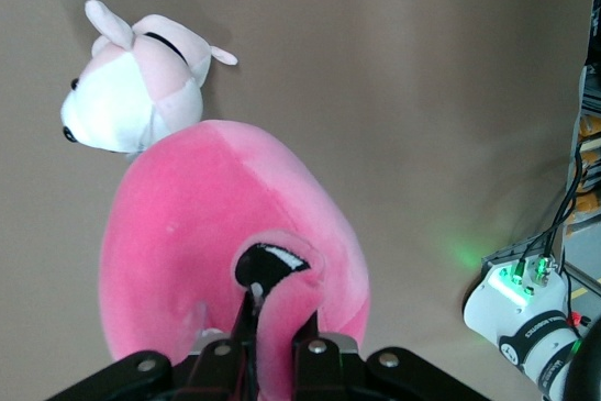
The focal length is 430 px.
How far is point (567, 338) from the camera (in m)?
0.703
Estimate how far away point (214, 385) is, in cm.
9.7
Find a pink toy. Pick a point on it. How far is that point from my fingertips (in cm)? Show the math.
Where the fingertips would meet: pixel (280, 313), depth ≈ 16.4 cm
Pink toy: pixel (219, 189), depth ≈ 17.3 cm
Forward = object depth − fingertip depth = 17.3 − 16.4 = 0.9 cm
Right of the fingertips ≈ -2.5 cm
Down from the fingertips ≈ -4.7 cm
Straight-line distance = √(forward² + right² + down²) = √(0.9² + (-2.5)² + (-4.7)²) = 5.4 cm
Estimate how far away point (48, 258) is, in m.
0.518
